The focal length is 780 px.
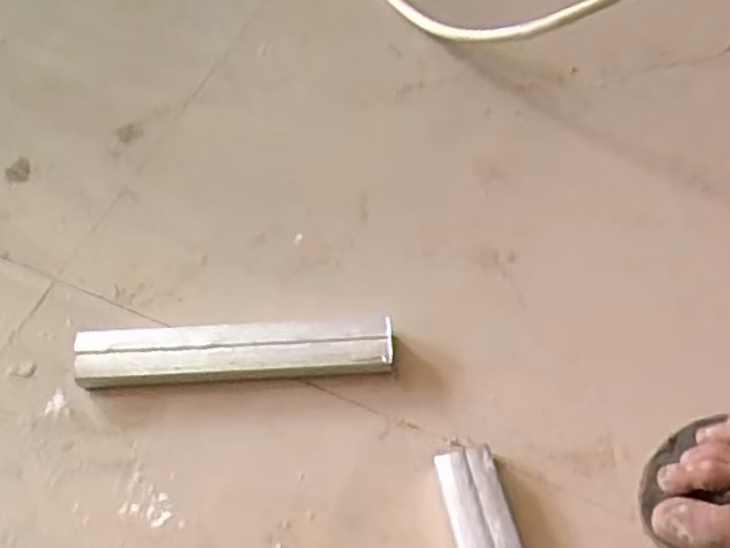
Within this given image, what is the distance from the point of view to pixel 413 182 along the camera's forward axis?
599 mm

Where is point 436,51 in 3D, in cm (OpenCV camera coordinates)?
(6.3, -19.4, 68.4)

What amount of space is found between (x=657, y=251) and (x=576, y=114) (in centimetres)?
14.6

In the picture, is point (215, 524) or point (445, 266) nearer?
point (215, 524)

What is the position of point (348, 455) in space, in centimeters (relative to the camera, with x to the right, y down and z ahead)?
(-1.0, 11.6, 49.8)

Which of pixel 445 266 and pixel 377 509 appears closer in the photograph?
pixel 377 509

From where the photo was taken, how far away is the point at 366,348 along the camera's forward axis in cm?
52.1

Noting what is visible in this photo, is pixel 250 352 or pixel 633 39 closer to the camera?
pixel 250 352

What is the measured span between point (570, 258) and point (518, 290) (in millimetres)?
47

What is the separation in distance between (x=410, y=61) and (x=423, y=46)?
21mm

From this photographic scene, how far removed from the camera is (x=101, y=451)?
0.509m

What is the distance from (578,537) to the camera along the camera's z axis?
1.547 ft

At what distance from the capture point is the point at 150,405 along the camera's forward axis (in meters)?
0.521

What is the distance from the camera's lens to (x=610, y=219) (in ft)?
1.921

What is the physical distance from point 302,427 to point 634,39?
0.451 m

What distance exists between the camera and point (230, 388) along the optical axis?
0.520 metres

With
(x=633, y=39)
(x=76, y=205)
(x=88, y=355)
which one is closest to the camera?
(x=88, y=355)

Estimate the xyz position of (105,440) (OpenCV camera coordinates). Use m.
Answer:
(-0.170, 0.109, 0.512)

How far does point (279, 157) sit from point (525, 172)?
194mm

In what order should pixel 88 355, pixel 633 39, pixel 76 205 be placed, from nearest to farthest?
pixel 88 355 < pixel 76 205 < pixel 633 39

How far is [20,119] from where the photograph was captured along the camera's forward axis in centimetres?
67.5

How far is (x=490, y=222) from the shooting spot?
590mm

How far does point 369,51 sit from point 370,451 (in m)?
0.362
